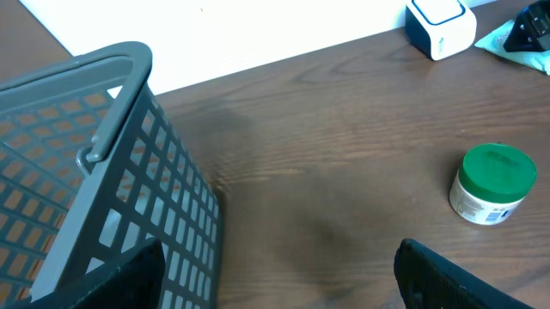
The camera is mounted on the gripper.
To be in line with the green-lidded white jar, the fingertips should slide 9.2 inches right.
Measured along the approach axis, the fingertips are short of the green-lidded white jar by 7.2 inches.
